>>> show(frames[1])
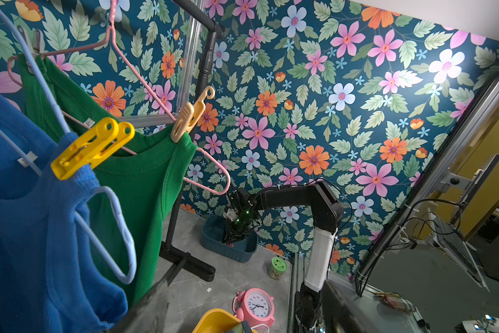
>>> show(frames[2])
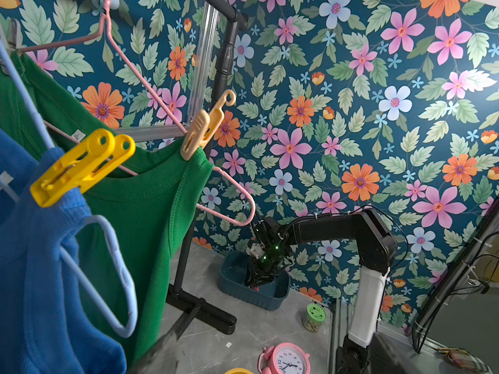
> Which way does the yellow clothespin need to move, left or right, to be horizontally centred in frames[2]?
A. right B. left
A.
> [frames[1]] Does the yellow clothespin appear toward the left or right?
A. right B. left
B.
